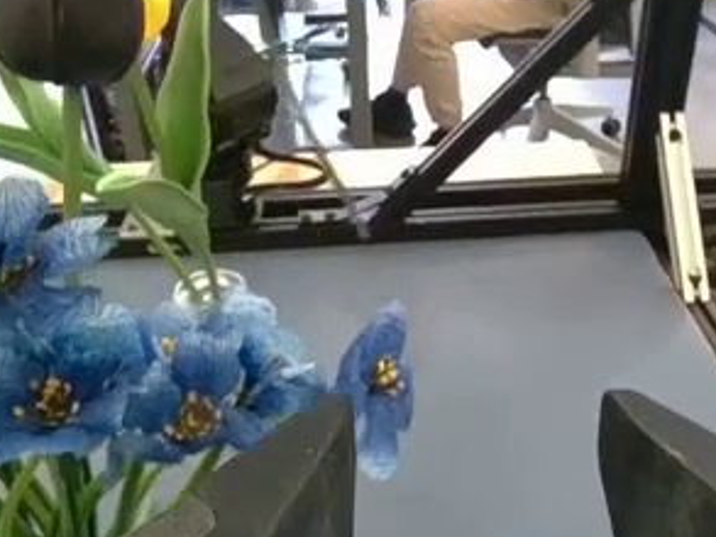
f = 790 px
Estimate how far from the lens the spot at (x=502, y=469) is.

around 45.5 cm

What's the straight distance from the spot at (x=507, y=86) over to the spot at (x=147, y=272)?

around 32.1 cm

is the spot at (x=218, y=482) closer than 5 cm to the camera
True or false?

false

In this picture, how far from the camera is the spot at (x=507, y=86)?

around 60.6 cm

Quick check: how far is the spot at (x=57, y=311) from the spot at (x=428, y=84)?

around 208.1 cm

